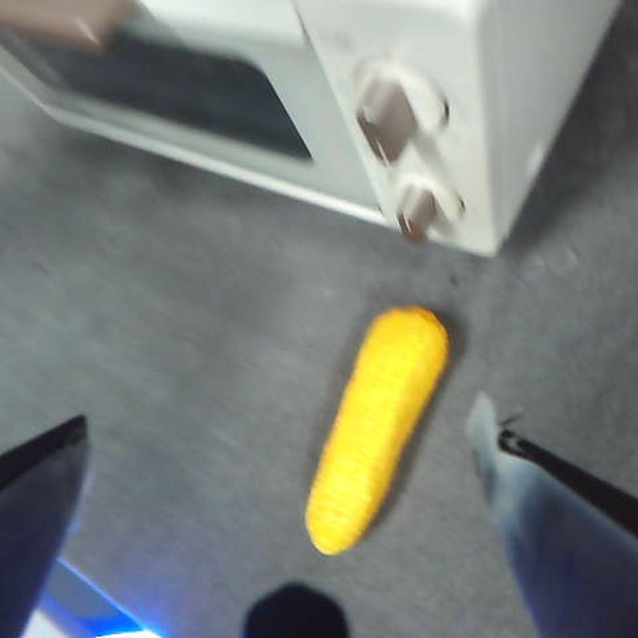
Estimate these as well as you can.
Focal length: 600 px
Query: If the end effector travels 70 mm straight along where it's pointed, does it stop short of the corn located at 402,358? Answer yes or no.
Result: yes
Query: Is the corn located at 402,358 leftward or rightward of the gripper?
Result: right
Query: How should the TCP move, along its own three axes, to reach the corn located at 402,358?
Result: 59 mm to the right, 58 mm down, 162 mm forward
